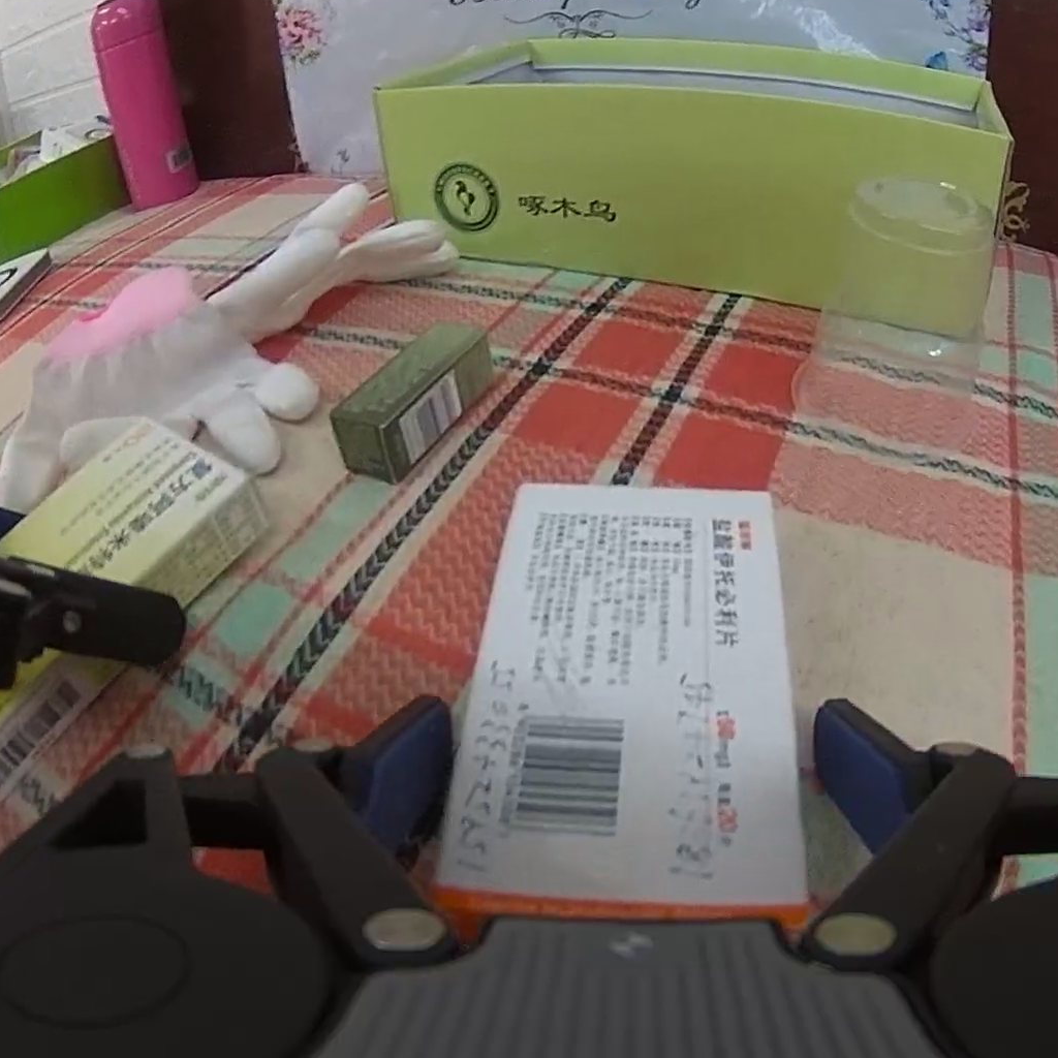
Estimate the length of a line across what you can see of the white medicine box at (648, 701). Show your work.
True size ≈ 6.0 cm
Endpoints: (466, 696), (791, 706)
Size in the image = sqrt((791 - 466)^2 + (706 - 696)^2) = 325 px
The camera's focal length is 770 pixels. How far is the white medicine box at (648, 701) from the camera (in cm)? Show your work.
Distance from the camera = focal length * true size / size in the image = 770 * 6.0 / 325 = 14.2 cm
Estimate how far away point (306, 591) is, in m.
0.198
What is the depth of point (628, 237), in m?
0.317
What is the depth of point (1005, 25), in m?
0.316
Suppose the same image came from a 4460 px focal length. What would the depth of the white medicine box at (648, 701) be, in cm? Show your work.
Distance from the camera = focal length * true size / size in the image = 4460 * 6.0 / 325 = 82.3 cm
